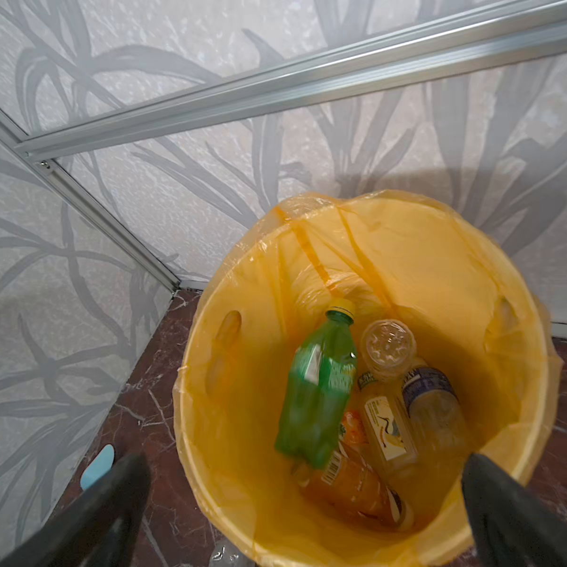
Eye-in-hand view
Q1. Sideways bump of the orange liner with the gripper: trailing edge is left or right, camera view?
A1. left

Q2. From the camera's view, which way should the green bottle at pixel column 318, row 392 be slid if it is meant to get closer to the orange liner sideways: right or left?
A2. right

